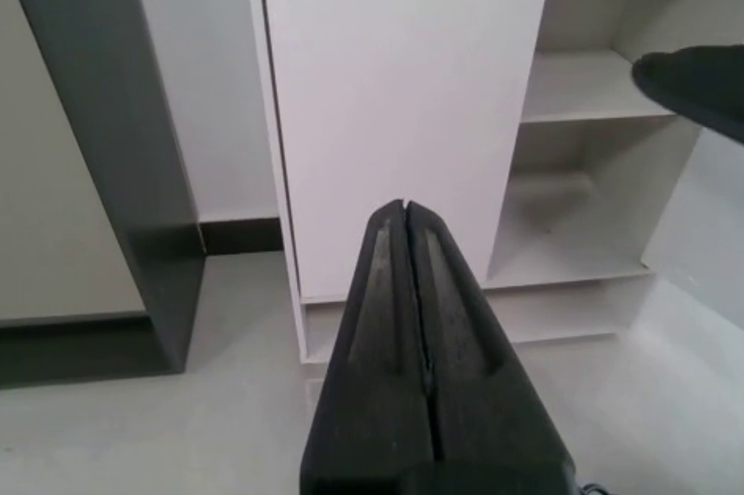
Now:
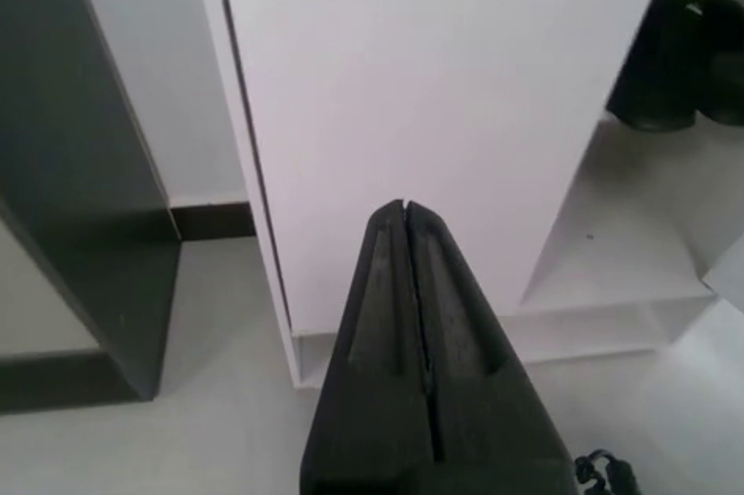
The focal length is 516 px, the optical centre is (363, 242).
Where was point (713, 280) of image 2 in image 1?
[648, 259]
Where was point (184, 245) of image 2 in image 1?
[208, 259]
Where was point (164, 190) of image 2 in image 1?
[195, 207]
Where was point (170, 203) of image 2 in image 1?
[199, 218]
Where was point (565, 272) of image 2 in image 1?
[526, 258]
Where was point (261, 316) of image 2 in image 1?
[274, 312]
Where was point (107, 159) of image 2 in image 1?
[157, 168]
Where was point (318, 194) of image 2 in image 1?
[322, 168]
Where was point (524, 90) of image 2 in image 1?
[465, 87]
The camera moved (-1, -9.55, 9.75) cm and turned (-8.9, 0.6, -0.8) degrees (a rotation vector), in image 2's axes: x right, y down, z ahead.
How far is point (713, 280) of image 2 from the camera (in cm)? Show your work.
In image 1: (648, 259)
Lens distortion: small
Corrected for the turn = (648, 259) rotated by (8.9, -0.6, 0.8) degrees = (643, 183)
Disparity in y = 183 - 280 = -97 px
Pixels from centre = 183 - 242 = -59 px
Depth = (focal length · move down - pixels from centre · move ahead) / disparity = (516 · (-9.55) - (-59) · 9.75) / (-97) = (-4927.8 - (-575.25)) / (-97) = -4352.55 / (-97) = 44.9 cm
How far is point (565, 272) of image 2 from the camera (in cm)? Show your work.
In image 1: (526, 258)
Lens distortion: small
Corrected for the turn = (526, 258) rotated by (8.9, -0.6, 0.8) degrees = (521, 180)
Disparity in y = 180 - 272 = -92 px
Pixels from centre = 180 - 242 = -62 px
Depth = (focal length · move down - pixels from centre · move ahead) / disparity = (516 · (-9.55) - (-62) · 9.75) / (-92) = (-4927.8 - (-604.5)) / (-92) = -4323.3 / (-92) = 47.0 cm
